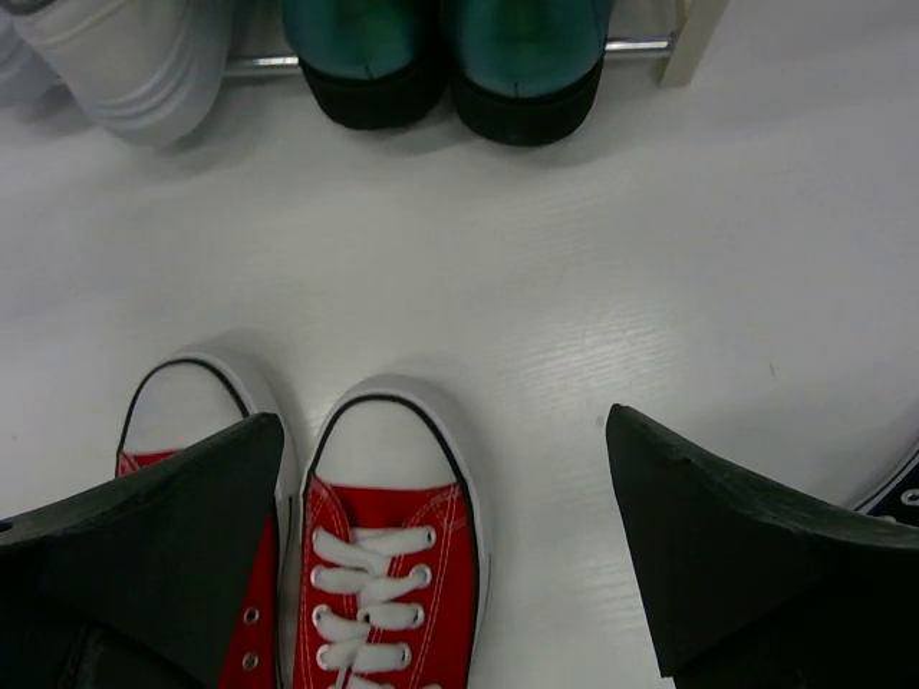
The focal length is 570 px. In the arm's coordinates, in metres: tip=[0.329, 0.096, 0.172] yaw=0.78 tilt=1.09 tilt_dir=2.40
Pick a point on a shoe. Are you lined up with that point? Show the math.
Shoe: pixel (397, 527)
Where the gripper would land, going straight down: (486, 445)
Gap right in the picture ≈ -0.037 m
Gap up in the picture ≈ -0.037 m
Picture right, in the arm's axes = (cos(yaw), sin(yaw)) = (cos(0.78), sin(0.78)) = (0.711, 0.703)
Picture up, in the arm's axes = (-sin(yaw), cos(yaw)) = (-0.703, 0.711)
Move = gap right × picture right + gap up × picture up = -0.037 × (0.711, 0.703) + (-0.037) × (-0.703, 0.711) = (0.000, -0.052) m
New position = tip + move = (0.329, 0.096) + (0.000, -0.052) = (0.329, 0.044) m
Distance to move = √(0.000² + (-0.052)²) = 0.052 m
Lined up (within 0.02 m)? 0.052 ≥ 0.02, so no
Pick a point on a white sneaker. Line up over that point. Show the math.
White sneaker: pixel (141, 63)
Where the gripper would land, going straight down: (486, 445)
Gap right in the picture ≈ -0.148 m
Gap up in the picture ≈ 0.172 m
Picture right, in the arm's axes = (cos(yaw), sin(yaw)) = (cos(0.78), sin(0.78)) = (0.711, 0.703)
Picture up, in the arm's axes = (-sin(yaw), cos(yaw)) = (-0.703, 0.711)
Move = gap right × picture right + gap up × picture up = -0.148 × (0.711, 0.703) + 0.172 × (-0.703, 0.711) = (-0.226, 0.018) m
New position = tip + move = (0.329, 0.096) + (-0.226, 0.018) = (0.103, 0.114) m
Distance to move = √((-0.226)² + 0.018²) = 0.227 m
Lined up already (within 0.02 m)? 0.227 ≥ 0.02, so no
